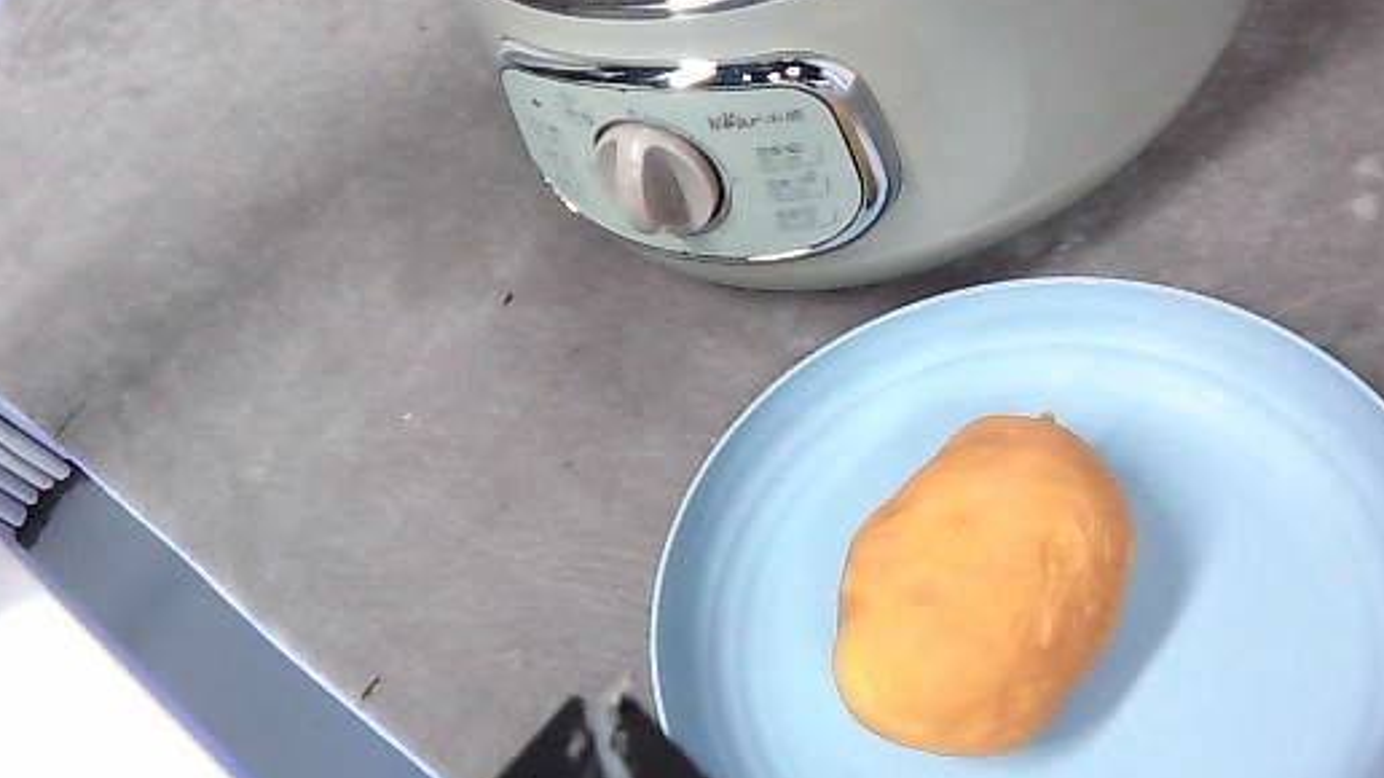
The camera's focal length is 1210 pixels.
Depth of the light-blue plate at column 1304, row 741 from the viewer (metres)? Approximately 0.292 m.
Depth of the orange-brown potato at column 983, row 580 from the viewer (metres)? Approximately 0.282 m.
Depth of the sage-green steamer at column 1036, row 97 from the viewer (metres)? Approximately 0.322 m.
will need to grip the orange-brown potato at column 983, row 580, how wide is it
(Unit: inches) Approximately 2.5 in.
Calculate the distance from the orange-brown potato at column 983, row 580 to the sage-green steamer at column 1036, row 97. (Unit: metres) Approximately 0.134 m.
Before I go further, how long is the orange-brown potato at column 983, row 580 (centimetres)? Approximately 8.9 cm.
